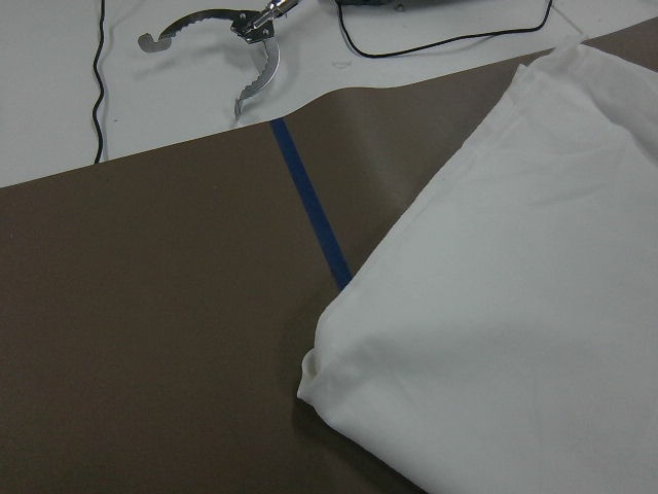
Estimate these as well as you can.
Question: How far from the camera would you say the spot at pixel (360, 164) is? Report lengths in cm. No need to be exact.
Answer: 32

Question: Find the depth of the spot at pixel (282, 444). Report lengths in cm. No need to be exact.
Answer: 23

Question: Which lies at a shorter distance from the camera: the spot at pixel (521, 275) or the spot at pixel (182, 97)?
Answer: spot at pixel (521, 275)

